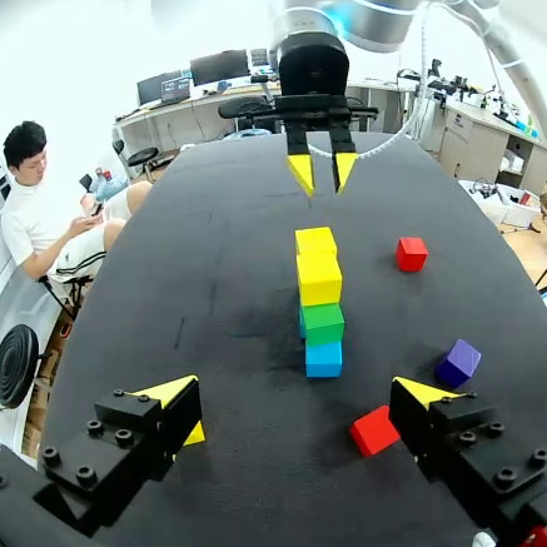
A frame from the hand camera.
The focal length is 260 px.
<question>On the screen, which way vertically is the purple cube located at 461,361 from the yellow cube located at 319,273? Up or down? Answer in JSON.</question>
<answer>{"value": "down"}</answer>
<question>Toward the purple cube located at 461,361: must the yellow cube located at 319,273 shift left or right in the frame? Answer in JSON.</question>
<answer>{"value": "right"}</answer>
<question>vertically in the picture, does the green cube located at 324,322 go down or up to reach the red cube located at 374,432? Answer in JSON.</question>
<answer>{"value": "down"}</answer>
